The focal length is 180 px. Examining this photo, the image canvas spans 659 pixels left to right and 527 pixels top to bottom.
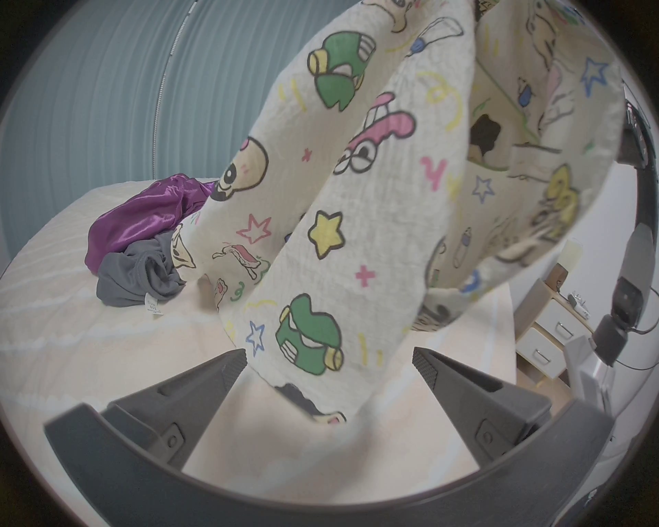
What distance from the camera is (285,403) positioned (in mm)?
109

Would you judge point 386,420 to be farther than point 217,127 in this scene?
No

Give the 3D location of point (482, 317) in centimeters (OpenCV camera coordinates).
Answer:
(28.7, 10.1, 25.9)

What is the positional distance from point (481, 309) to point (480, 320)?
46 millimetres

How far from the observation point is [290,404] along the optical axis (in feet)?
0.359

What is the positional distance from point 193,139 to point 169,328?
4.675 ft

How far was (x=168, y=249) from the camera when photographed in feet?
0.568

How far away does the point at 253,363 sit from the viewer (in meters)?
0.124

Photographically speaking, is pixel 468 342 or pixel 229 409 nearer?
pixel 229 409

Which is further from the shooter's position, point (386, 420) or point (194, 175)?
point (194, 175)

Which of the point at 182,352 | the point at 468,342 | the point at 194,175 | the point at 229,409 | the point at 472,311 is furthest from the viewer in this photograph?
the point at 194,175

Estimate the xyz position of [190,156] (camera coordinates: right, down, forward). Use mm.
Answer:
(-972, -748, 934)

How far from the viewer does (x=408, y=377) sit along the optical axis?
0.480ft

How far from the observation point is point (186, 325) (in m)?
0.139

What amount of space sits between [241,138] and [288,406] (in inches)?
62.37

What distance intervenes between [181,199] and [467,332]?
0.468m

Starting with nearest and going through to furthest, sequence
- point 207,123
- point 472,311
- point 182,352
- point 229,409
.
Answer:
1. point 229,409
2. point 182,352
3. point 472,311
4. point 207,123

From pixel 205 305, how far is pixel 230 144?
1.435 meters

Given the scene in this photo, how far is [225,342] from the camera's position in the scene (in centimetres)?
13.9

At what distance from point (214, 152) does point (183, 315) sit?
141.3cm

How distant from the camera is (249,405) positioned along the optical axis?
0.330 ft

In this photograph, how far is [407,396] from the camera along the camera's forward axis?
5.03 inches

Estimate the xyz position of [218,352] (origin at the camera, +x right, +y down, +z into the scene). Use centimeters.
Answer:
(-9.6, 7.7, 12.9)
